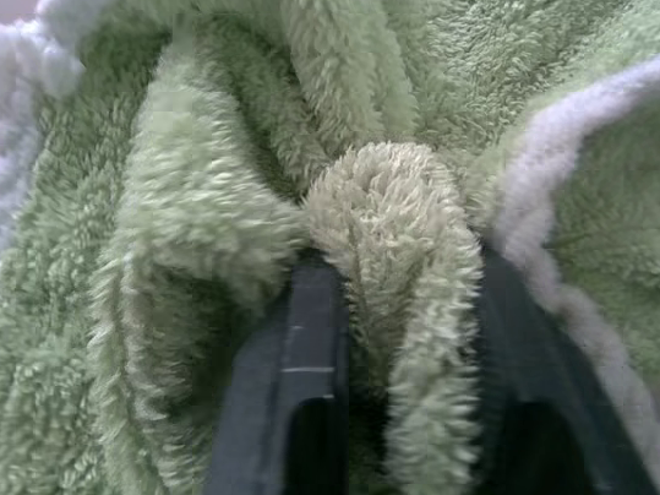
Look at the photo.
> Taking depth into account, what's the distance between the point at (218,25) and the point at (627,60)? In inches, please. Round it.
Roughly 3 inches
> From where the camera stands, is the point at (634,411) or the point at (463,137) closer?
The point at (634,411)
> What's the distance to the point at (196,97) from the camera position? In inches, please. Round it.
Roughly 3 inches
> Of the point at (627,60) and the point at (240,380), which one is farther from the camera?
The point at (627,60)
> Can you tell how far the point at (218,25) is from the camera? In inches, please. Round it.
Roughly 3 inches
